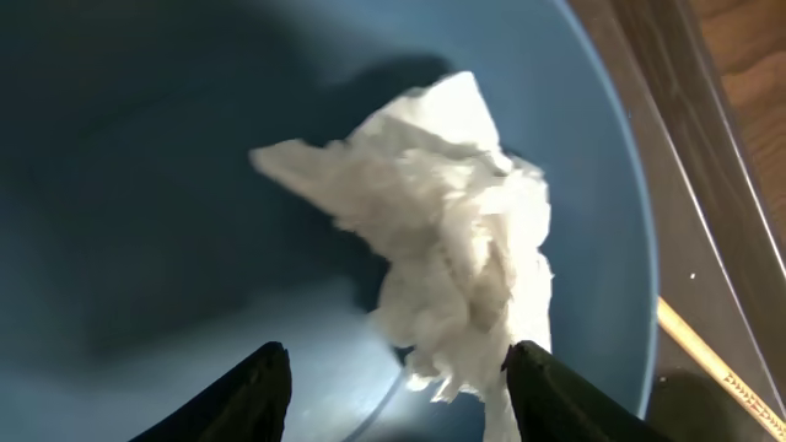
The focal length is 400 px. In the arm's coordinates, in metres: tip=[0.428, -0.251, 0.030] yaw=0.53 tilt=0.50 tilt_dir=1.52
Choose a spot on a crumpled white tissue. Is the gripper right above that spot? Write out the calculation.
Crumpled white tissue: at (453, 233)
Spot straight below the gripper: (364, 325)
Gap right in the picture ≈ 0.015 m
Gap up in the picture ≈ 0.031 m
Picture right, in the arm's axes = (cos(yaw), sin(yaw)) = (cos(0.53), sin(0.53)) = (0.863, 0.506)
Picture up, in the arm's axes = (-sin(yaw), cos(yaw)) = (-0.506, 0.863)
Move = gap right × picture right + gap up × picture up = 0.015 × (0.863, 0.506) + 0.031 × (-0.506, 0.863) = (-0.003, 0.034) m
Goal = tip + move = (0.428, -0.251) + (-0.003, 0.034) = (0.425, -0.217) m
Distance to move = √((-0.003)² + 0.034²) = 0.034 m
Lined up (within 0.02 m)? 0.034 ≥ 0.02, so no
